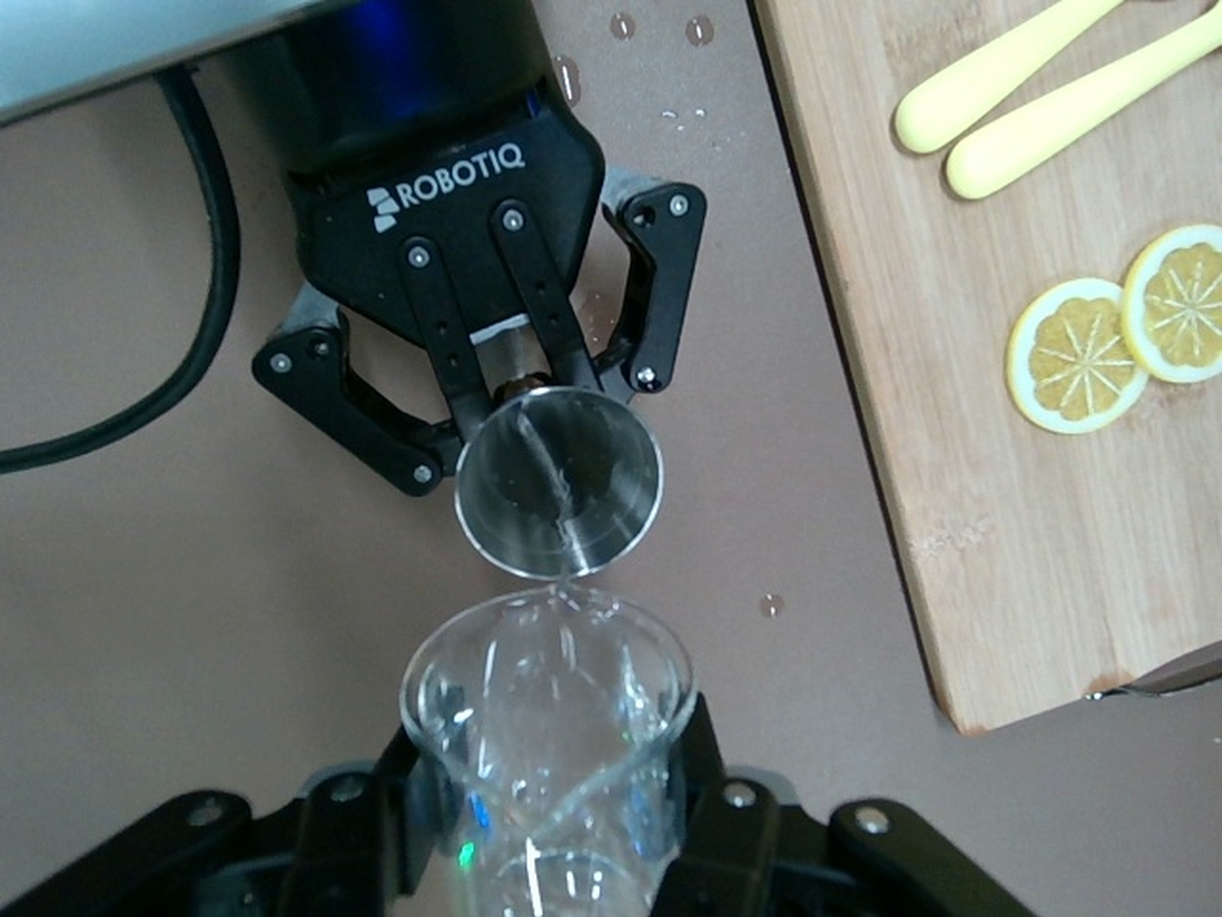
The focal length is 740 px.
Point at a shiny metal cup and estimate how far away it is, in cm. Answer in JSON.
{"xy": [558, 495], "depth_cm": 15.8}
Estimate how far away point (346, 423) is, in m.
0.178
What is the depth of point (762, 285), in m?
0.286
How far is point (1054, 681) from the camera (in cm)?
31.3
